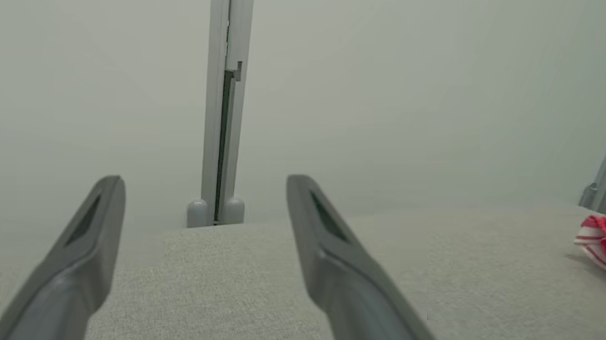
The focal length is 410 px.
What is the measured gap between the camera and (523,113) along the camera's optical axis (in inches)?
40.27

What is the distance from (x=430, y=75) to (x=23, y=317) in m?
0.892

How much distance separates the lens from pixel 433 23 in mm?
832

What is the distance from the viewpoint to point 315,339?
30.3cm

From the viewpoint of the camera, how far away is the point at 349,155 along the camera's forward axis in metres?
0.861

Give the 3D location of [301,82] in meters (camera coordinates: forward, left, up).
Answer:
(0.756, 0.004, 0.160)

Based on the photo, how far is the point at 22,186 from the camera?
1.950ft

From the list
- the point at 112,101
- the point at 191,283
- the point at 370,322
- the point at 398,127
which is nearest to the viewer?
the point at 370,322

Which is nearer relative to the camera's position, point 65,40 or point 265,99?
point 65,40

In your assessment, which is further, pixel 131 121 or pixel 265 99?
pixel 265 99

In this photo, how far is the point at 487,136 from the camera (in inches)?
39.50

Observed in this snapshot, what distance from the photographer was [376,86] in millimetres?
828

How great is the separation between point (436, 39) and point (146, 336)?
0.774 m

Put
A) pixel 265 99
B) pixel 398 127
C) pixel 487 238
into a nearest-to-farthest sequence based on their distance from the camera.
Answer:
1. pixel 487 238
2. pixel 265 99
3. pixel 398 127

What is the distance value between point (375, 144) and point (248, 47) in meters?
0.341

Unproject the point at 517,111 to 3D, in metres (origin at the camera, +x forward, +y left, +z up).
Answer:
(1.013, -0.469, 0.131)

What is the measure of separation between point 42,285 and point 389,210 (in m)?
0.928

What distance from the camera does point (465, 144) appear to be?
0.984 m

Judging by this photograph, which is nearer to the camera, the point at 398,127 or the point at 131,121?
the point at 131,121

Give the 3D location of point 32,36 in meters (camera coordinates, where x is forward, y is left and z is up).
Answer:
(0.528, 0.397, 0.199)

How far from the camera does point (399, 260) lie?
436 millimetres

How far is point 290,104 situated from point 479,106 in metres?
0.440

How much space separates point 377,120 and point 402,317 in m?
0.805
